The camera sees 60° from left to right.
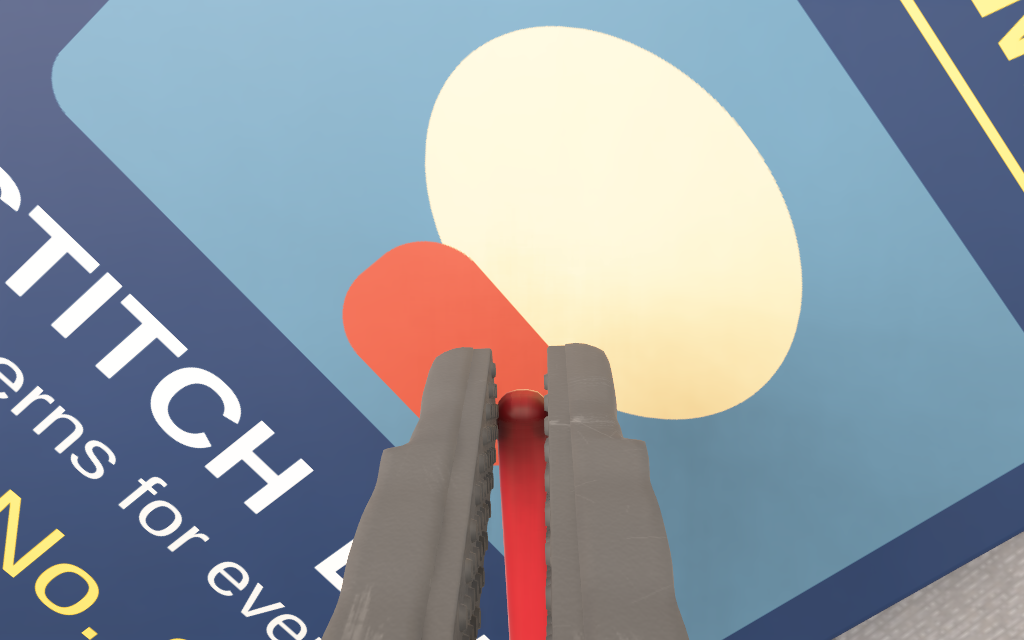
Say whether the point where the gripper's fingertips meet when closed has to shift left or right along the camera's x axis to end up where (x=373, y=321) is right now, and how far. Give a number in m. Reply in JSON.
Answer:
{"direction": "left", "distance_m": 0.035}

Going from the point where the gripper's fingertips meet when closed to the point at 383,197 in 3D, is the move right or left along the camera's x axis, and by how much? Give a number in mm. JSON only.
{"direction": "left", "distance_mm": 31}

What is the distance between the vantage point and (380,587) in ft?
0.33

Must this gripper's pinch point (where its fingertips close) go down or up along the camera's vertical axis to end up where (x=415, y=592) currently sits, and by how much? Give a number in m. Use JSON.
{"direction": "down", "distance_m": 0.018}

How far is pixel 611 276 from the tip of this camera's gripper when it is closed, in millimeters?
49

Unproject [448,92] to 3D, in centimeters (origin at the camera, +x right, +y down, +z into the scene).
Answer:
(-1.4, -4.9, 19.1)

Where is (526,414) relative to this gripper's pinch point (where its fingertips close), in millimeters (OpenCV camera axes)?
(1, 5, -5)

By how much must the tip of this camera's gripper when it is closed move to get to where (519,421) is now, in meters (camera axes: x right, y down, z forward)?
(0.000, 0.006, -0.005)

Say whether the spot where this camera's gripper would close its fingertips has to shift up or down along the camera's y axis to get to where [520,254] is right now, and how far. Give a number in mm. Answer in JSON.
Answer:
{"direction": "up", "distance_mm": 28}

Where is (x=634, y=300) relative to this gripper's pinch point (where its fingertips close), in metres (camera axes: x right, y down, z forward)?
(0.027, -0.017, 0.040)

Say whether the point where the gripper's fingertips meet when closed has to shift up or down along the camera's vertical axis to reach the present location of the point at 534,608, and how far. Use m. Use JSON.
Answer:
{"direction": "down", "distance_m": 0.045}

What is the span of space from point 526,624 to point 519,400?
1.94 inches

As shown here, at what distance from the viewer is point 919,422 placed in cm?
21.6

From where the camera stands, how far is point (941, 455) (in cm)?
22.0

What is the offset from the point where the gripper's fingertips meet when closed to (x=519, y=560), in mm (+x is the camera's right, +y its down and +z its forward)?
(0, 35, 6)

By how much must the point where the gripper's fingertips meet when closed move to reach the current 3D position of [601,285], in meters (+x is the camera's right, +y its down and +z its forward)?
(0.019, -0.021, 0.038)

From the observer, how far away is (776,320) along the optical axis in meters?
0.21

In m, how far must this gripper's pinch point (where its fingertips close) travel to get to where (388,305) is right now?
0.06
